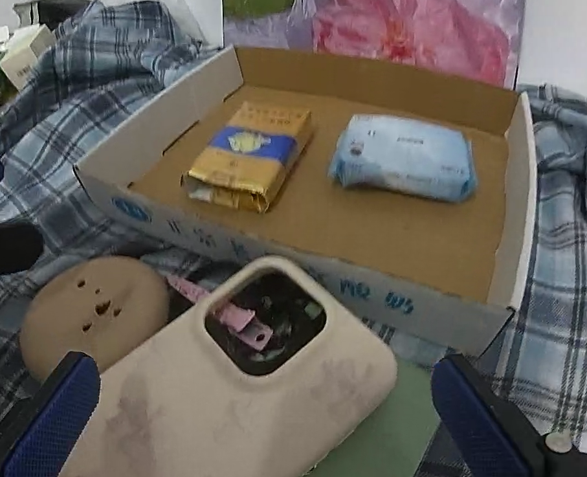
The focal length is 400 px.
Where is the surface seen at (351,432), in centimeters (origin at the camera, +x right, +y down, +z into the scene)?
(2.1, 6.7, 12.6)

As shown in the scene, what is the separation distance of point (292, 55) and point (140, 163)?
0.477 ft

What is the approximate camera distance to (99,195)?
214mm

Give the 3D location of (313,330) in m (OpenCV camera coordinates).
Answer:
(0.007, 0.031, 0.133)

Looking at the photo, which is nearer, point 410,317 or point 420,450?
point 420,450

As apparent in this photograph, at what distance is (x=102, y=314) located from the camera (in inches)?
6.53

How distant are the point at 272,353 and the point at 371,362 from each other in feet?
0.108

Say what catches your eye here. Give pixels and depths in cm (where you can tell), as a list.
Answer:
- gold-and-blue soft pack (248, 159): 23.0 cm
- cardboard box (517, 211)
- beige phone case (213, 431): 11.2 cm
- pink strap (239, 321): 13.6 cm
- pale blue tissue pack (404, 159): 20.7 cm

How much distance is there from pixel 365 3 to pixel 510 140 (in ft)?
0.562

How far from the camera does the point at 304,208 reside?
224 millimetres

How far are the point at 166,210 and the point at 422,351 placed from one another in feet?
0.436

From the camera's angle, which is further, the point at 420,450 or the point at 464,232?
the point at 464,232

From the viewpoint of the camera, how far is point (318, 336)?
0.427 ft

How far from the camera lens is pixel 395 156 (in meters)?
0.209

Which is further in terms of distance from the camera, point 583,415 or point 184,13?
point 184,13

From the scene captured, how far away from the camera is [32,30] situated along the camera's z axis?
16.83 inches

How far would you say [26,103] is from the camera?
1.062 ft

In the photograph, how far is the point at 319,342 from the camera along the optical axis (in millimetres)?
129
